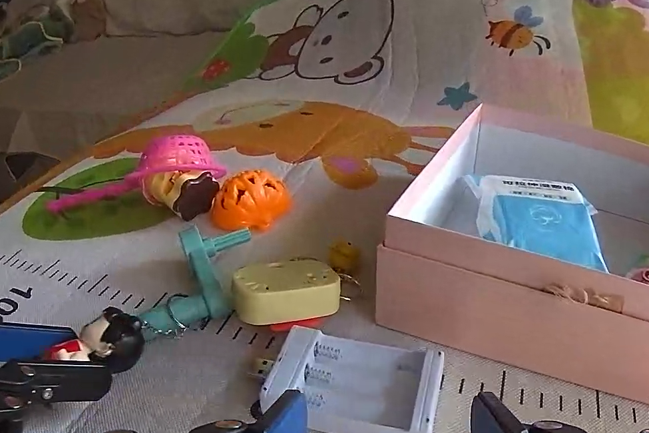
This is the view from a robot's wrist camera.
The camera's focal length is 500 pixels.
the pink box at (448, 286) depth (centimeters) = 23.6
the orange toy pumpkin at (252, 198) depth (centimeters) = 33.1
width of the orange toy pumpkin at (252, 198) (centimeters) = 5.5
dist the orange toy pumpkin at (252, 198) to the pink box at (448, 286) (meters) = 0.166
